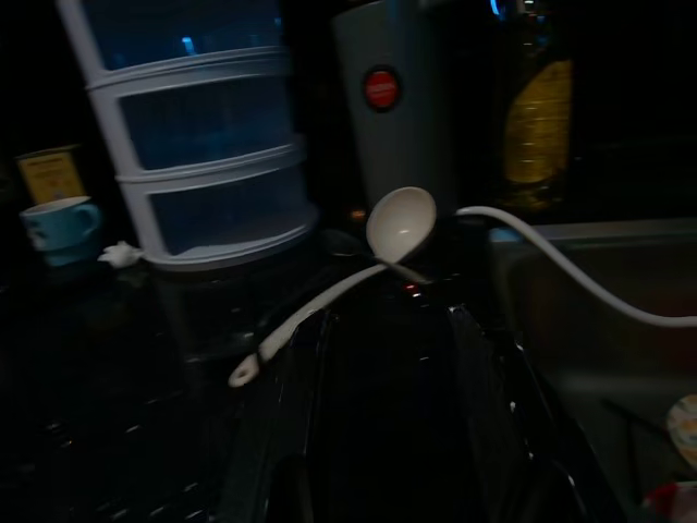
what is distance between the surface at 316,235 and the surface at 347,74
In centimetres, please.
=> Looks like 18.4 centimetres.
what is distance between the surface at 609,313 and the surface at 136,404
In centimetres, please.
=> Looks like 47.1 centimetres.
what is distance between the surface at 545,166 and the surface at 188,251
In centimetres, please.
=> Looks like 42.5 centimetres.
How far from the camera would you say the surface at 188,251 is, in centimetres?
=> Its depth is about 50.8 centimetres.
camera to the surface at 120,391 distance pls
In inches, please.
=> Somewhere near 11.7 inches.
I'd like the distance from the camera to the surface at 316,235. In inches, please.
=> Looks like 20.9 inches.
